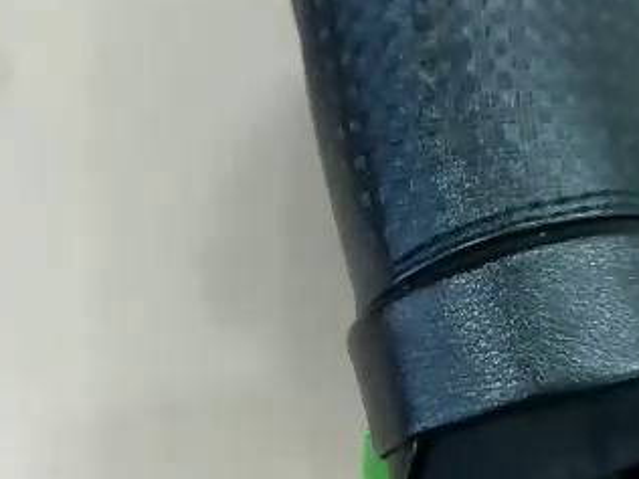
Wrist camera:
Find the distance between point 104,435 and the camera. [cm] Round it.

27 cm.

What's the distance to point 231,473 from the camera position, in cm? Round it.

28 cm.

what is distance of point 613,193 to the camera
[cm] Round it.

10 cm.

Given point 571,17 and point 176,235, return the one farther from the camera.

Point 176,235.

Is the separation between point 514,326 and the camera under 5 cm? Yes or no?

No.

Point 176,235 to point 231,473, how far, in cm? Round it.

10 cm.

